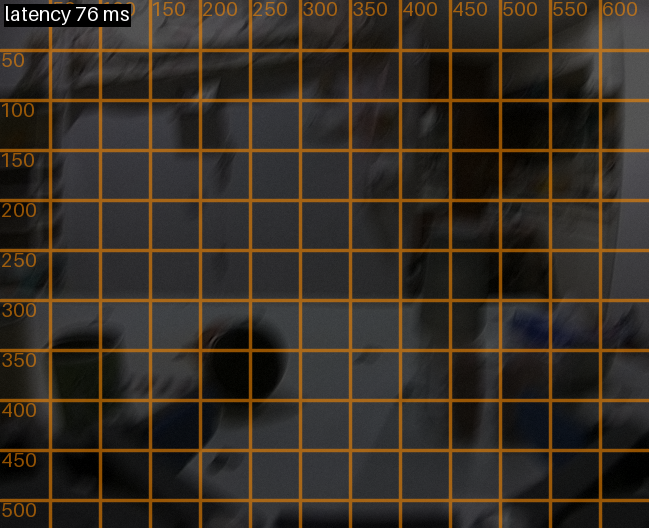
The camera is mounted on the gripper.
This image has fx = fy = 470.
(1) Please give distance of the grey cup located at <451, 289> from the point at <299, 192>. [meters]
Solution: 0.96 m
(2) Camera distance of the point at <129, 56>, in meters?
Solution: 1.22 m
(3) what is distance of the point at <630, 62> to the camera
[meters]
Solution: 1.57 m
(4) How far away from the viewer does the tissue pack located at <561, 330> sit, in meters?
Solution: 0.47 m
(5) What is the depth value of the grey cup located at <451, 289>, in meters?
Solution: 0.46 m
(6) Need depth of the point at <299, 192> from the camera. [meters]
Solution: 1.37 m
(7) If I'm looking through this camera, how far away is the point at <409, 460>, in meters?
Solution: 0.35 m
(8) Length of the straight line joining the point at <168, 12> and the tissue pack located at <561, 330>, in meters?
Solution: 1.34 m
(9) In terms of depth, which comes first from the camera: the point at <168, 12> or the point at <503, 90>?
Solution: the point at <168, 12>
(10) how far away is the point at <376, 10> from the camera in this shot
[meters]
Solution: 1.26 m
